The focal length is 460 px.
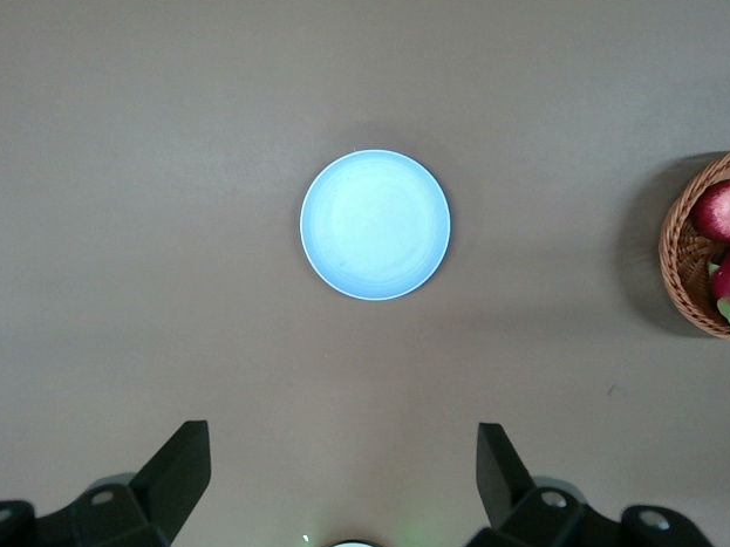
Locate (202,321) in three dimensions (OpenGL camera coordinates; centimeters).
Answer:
(-23.9, -7.0, -66.7)

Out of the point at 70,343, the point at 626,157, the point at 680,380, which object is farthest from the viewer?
the point at 70,343

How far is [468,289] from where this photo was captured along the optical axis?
632mm

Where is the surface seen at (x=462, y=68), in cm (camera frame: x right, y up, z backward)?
(12.5, 26.5, -58.4)

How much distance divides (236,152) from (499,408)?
521 mm

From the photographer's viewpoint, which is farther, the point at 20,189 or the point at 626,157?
the point at 20,189

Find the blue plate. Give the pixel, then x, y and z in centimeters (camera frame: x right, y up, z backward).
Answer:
[375,224], at (1.4, 6.7, -62.0)

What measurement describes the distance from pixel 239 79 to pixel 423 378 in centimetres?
48.6

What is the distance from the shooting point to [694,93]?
22.40 inches

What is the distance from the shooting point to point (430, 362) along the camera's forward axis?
2.146 feet

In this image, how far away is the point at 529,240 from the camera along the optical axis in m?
0.615

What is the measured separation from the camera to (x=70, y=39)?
611mm

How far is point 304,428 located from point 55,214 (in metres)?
0.476

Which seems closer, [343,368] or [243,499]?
[343,368]

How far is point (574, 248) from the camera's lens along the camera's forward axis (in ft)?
2.010

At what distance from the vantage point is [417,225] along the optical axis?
0.613 meters

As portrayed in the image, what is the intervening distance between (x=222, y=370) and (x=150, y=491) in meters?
0.592

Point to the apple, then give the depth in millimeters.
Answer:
(720,211), 511 millimeters

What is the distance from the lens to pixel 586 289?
0.621 metres
